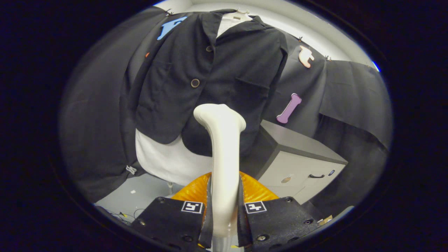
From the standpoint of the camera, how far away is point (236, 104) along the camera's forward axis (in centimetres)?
27.3

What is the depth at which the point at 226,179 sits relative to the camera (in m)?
0.107

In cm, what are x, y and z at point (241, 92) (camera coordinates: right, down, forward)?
(3.4, -10.6, 26.2)

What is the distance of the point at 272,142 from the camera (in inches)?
10.08

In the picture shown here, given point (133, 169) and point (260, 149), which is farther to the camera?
point (133, 169)

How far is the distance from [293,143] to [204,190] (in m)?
0.292

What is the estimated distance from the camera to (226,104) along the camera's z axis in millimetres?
273

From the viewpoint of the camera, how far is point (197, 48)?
0.725 feet

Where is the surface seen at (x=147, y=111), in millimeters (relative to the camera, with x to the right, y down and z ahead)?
(-212, -60, 247)

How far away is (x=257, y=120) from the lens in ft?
0.986

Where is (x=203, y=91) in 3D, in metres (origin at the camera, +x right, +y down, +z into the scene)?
(-0.054, -0.106, 0.254)

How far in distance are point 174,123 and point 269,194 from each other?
10.12 inches

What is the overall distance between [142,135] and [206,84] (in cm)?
23.7

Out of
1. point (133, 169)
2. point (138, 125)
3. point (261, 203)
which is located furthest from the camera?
point (133, 169)

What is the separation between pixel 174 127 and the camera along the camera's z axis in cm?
26.0

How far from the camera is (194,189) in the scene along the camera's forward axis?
0.094m

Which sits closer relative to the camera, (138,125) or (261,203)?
(261,203)

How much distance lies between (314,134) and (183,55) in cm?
116.8

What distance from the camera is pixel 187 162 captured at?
29.4 centimetres

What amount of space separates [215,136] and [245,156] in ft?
0.780

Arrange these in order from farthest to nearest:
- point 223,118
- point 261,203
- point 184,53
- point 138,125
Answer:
point 138,125 > point 184,53 > point 223,118 > point 261,203

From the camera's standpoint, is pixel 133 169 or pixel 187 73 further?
pixel 133 169

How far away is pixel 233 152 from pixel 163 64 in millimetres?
305
